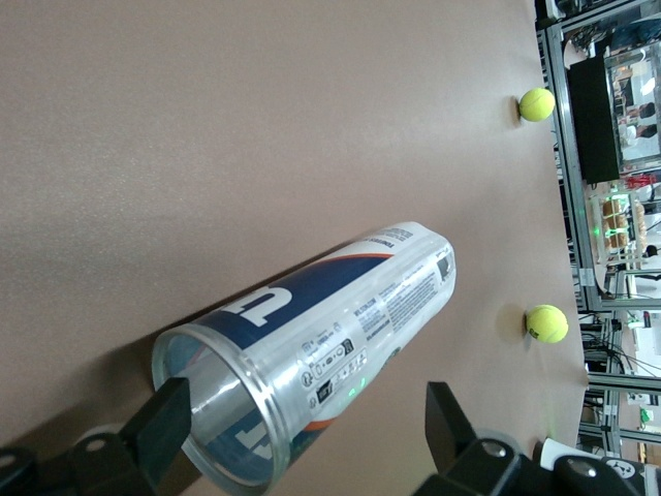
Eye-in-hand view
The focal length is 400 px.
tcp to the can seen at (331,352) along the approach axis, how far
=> 1.2 centimetres.
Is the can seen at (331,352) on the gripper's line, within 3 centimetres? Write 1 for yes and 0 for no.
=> 1
